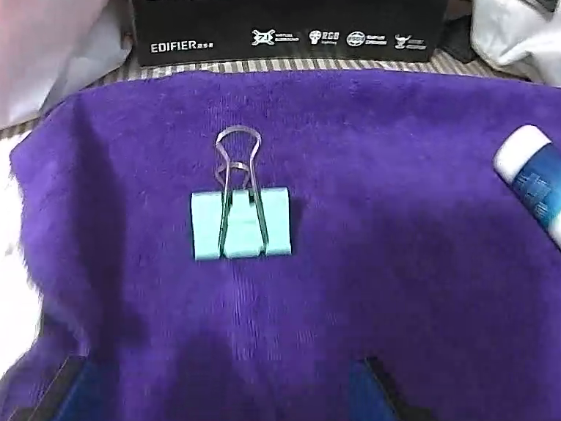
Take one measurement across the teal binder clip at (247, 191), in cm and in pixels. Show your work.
Real size ≈ 3.9 cm
Opposite edges: (193, 194), (286, 189)
Size in pixels = √((286 − 193)² + (194 − 189)²) = 93 px
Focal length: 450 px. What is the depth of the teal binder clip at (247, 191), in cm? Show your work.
Distance = focal length × real size / size in pixels = 450 × 3.9 / 93 = 18.9 cm
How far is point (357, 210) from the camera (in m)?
0.210
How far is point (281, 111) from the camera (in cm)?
22.2
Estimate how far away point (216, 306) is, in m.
0.182
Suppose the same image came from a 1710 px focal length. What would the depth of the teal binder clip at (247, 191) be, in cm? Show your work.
Distance = focal length × real size / size in pixels = 1710 × 3.9 / 93 = 71.7 cm
